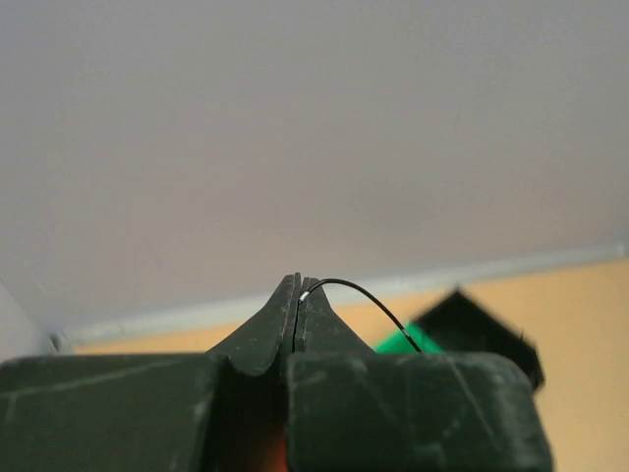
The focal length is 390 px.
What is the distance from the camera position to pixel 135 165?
459mm

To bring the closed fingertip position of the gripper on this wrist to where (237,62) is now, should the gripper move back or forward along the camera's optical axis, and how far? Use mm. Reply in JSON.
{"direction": "forward", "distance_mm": 254}

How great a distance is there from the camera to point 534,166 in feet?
2.045

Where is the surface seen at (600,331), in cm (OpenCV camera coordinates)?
(49.3, 15.7, 66.2)

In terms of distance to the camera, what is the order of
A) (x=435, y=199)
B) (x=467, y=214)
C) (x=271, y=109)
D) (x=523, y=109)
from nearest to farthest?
(x=271, y=109), (x=523, y=109), (x=435, y=199), (x=467, y=214)

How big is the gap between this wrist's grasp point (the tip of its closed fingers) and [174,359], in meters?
0.116

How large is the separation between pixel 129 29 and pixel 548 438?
0.707 meters

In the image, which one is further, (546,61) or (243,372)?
(546,61)

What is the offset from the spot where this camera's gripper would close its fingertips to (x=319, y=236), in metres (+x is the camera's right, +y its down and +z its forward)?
(0.010, -0.024, 0.473)

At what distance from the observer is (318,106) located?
463mm

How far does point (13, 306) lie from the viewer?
55.5 cm

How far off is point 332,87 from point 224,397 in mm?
453

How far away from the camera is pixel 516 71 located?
490 millimetres

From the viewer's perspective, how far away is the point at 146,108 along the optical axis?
415 mm

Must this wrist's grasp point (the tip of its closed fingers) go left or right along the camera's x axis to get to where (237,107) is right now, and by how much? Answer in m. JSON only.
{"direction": "left", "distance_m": 0.086}

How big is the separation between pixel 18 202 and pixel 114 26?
0.250m

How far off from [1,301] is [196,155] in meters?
0.352

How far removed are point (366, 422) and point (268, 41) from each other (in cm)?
43.1

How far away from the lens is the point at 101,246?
532 millimetres

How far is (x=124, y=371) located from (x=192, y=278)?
618mm

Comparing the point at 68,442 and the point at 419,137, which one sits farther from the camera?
the point at 419,137

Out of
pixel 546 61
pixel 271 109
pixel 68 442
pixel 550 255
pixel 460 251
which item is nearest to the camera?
pixel 68 442

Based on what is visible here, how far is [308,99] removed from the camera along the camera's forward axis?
0.452 metres

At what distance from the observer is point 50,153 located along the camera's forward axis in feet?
1.391

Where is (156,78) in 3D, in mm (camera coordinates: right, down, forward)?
(-167, -169, 396)

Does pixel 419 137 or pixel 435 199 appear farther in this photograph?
pixel 435 199

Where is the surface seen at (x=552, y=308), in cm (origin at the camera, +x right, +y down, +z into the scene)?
(43.0, 12.2, 69.5)
